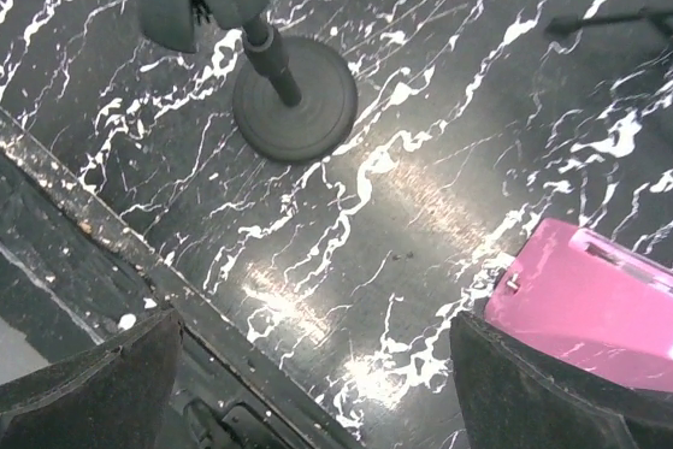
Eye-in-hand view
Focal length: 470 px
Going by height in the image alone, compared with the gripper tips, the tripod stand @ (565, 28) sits higher.
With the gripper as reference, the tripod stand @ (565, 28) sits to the right.
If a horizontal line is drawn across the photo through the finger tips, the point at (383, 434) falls below it.
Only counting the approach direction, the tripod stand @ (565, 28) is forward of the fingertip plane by 12.6 in.
